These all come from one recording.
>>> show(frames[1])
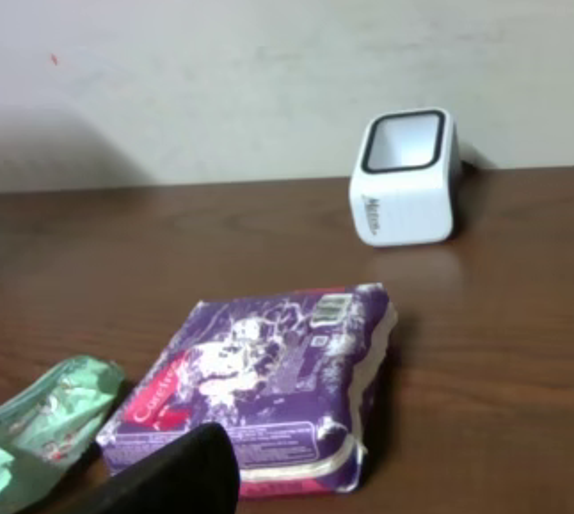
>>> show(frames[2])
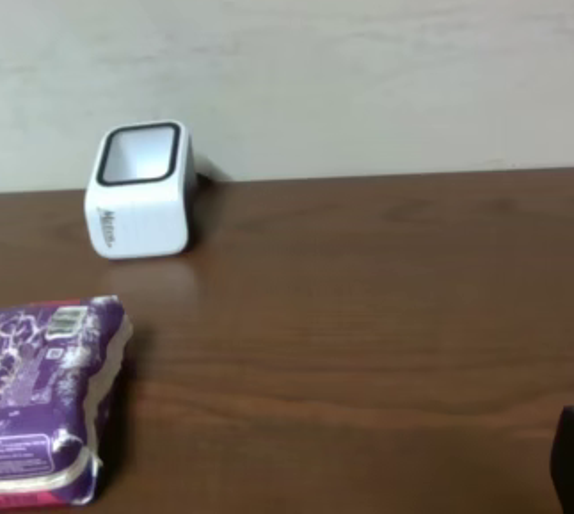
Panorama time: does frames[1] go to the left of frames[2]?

Yes

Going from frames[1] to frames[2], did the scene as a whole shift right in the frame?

No

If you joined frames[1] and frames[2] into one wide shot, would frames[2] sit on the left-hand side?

No

